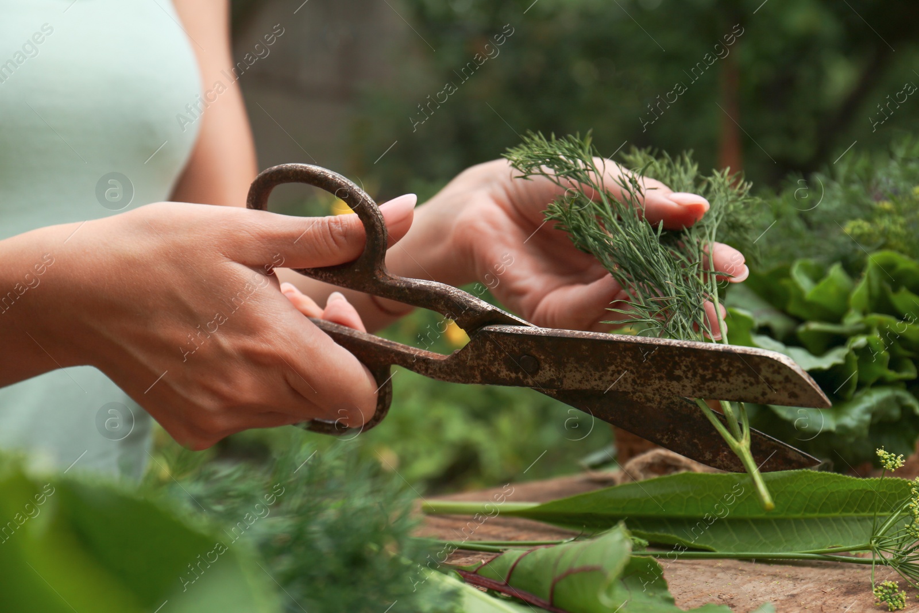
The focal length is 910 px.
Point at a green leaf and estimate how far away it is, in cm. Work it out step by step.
Location: (725, 511)
Edge pixels: (431, 511), (905, 496)
Size in pixels = √((905 − 431)² + (511 − 496)²) = 474 px
True size ≈ 20.3 cm
Depth = focal length × true size / size in pixels = 910 × 20.3 / 474 = 39.0 cm
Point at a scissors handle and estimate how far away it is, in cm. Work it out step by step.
Location: (376, 252)
Edge pixels: (263, 172), (528, 323)
Size in pixels = √((528 − 263)² + (323 − 172)²) = 305 px
True size ≈ 13.2 cm
Depth = focal length × true size / size in pixels = 910 × 13.2 / 305 = 39.4 cm
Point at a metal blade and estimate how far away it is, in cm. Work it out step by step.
Location: (629, 366)
Edge pixels: (424, 373), (825, 395)
Size in pixels = √((825 − 424)² + (395 − 373)²) = 402 px
True size ≈ 15.2 cm
Depth = focal length × true size / size in pixels = 910 × 15.2 / 402 = 34.4 cm
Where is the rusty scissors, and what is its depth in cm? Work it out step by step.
Location: (559, 357)
Edge pixels: (251, 205), (816, 462)
Size in pixels = √((816 − 251)² + (462 − 205)²) = 621 px
True size ≈ 25.4 cm
Depth = focal length × true size / size in pixels = 910 × 25.4 / 621 = 37.2 cm
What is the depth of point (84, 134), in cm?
54.3
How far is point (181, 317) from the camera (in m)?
0.385
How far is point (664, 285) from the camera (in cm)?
39.2
